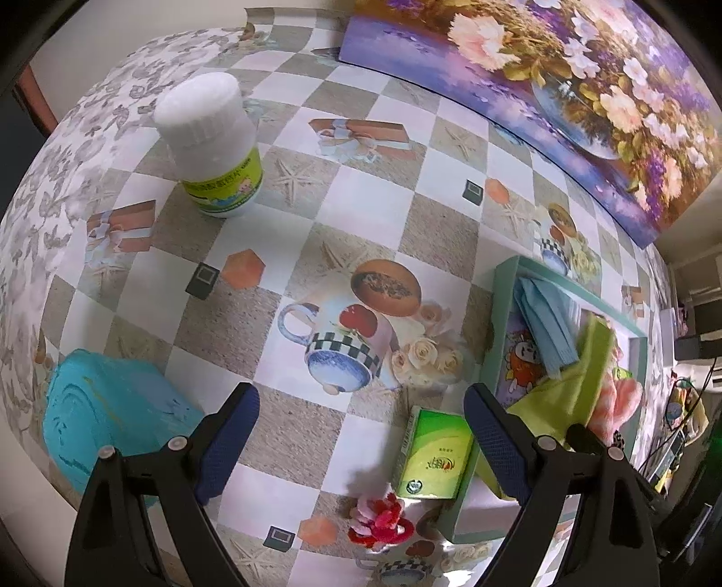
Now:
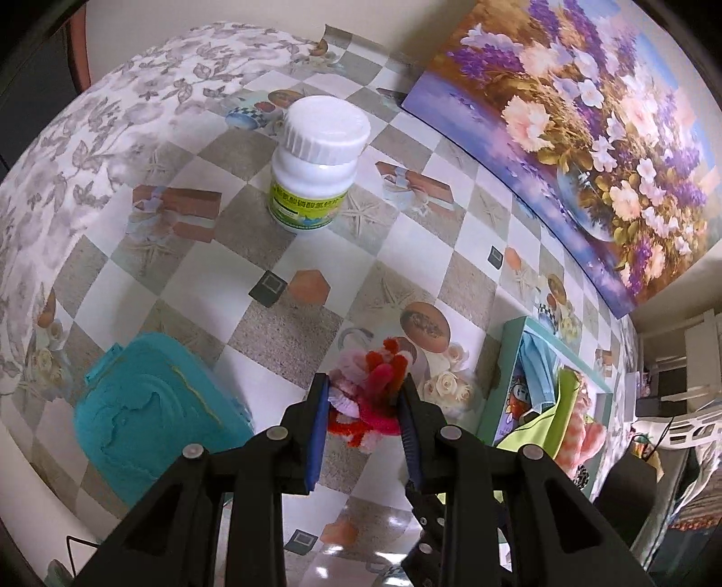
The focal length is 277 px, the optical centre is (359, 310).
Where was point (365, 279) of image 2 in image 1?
[304, 247]
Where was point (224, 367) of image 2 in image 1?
[173, 369]
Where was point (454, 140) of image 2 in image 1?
[405, 78]
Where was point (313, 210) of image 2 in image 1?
[219, 190]
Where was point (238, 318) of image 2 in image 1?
[180, 317]
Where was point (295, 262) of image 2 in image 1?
[226, 247]
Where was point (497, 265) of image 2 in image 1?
[477, 201]
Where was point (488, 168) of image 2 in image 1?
[452, 98]
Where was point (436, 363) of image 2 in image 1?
[405, 329]
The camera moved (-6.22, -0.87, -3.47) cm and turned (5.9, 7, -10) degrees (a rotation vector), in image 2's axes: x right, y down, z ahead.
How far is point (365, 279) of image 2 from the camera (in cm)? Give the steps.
Match in image 1: (304, 247)
Lens distortion: small
With the camera's turn undone = (304, 247) rotated by (-5.9, -7, 10) degrees = (279, 263)
Disparity in x = 279 - 365 = -86 px
Pixels from centre = 279 - 359 = -80 px
Depth = (focal length * move right - pixels from centre * move ahead) / disparity = (277 * (-6.22) - (-80) * (-3.47)) / (-86) = (-1722.94 - 277.6) / (-86) = -2000.54 / (-86) = 23.3 cm
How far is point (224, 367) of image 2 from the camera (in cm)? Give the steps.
Match in image 1: (173, 369)
Lens distortion: too large to triangulate
Estimated depth ~ 17.5 cm
